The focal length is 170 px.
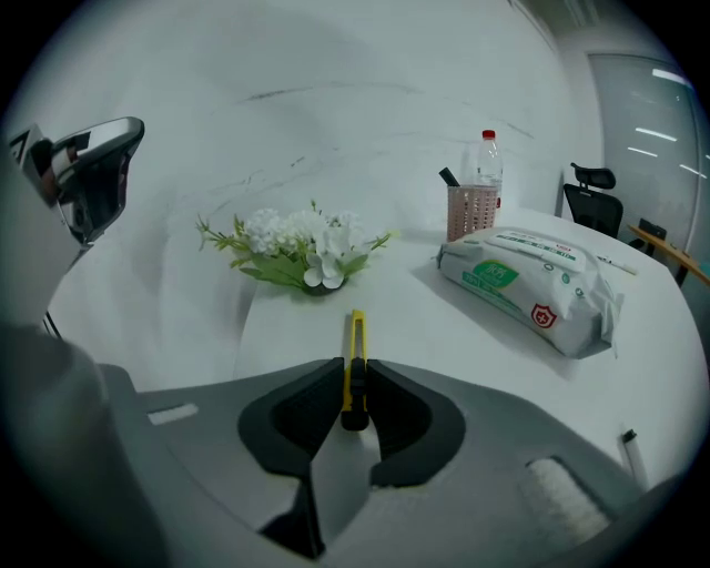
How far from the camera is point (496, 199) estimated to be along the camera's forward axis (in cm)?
20.8

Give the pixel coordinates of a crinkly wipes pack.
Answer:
(534, 282)

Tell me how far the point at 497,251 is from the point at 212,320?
0.488m

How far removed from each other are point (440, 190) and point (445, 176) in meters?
0.137

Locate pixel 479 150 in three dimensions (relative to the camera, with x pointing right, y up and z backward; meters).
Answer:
(0.307, 0.326, -0.295)

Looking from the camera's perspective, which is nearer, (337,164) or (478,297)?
(478,297)

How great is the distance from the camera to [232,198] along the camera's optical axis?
0.230m

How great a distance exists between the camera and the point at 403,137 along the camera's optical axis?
0.271 metres

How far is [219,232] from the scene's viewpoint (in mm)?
244

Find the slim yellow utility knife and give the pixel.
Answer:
(356, 340)

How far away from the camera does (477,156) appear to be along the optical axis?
33.3cm

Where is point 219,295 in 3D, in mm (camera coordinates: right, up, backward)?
(-282, -29, -289)

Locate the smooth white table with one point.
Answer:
(444, 344)

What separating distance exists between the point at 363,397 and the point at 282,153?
0.342 meters

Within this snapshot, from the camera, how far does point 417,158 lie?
301 millimetres

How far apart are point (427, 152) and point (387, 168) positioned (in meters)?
0.112

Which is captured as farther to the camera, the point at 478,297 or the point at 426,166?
the point at 426,166

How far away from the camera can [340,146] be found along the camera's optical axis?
25.1 centimetres

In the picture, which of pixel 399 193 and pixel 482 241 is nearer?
pixel 482 241

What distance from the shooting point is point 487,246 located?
0.466ft
